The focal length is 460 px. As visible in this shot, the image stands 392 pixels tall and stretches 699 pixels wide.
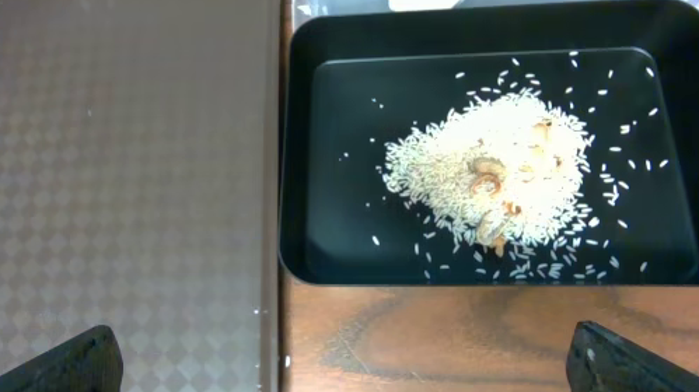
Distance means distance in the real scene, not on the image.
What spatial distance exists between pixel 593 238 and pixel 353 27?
21.7cm

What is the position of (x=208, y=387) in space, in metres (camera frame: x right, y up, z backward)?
(-0.091, -0.123, -0.289)

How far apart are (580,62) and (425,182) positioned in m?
0.15

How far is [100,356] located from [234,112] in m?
0.28

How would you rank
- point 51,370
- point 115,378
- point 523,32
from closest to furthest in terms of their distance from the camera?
point 51,370, point 115,378, point 523,32

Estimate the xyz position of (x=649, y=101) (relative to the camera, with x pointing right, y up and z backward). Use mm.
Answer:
(211, 67, -325)

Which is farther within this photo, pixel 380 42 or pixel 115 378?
pixel 380 42

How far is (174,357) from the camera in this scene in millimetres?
296

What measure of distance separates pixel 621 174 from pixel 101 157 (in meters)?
0.38

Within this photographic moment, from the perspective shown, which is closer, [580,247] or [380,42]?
[580,247]

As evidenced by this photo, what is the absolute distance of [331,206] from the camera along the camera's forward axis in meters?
0.32

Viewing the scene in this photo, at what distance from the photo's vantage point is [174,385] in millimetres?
290

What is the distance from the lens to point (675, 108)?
0.32 m

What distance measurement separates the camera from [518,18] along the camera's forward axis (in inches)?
12.58

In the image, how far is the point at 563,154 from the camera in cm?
31.5

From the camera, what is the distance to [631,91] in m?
0.33

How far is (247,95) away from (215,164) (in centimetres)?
6.0

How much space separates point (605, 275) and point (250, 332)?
0.23 metres

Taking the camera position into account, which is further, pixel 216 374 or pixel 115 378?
pixel 216 374

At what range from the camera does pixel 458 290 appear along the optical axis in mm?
298

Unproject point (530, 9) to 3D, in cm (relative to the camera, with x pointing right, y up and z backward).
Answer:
(12.2, 12.6, -30.9)

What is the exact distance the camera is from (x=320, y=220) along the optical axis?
0.32m

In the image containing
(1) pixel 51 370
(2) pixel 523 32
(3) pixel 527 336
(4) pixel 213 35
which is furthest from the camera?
(4) pixel 213 35
